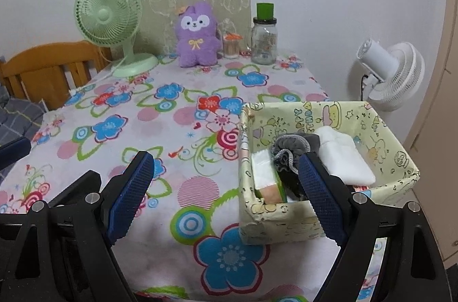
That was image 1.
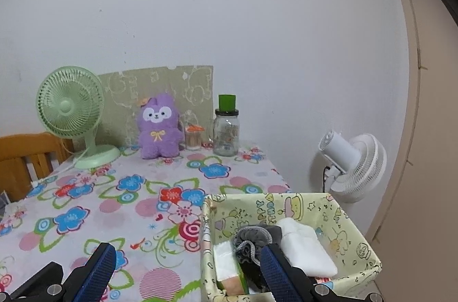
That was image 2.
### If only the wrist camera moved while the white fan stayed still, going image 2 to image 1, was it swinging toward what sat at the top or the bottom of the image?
The bottom.

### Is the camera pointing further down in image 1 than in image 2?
Yes.

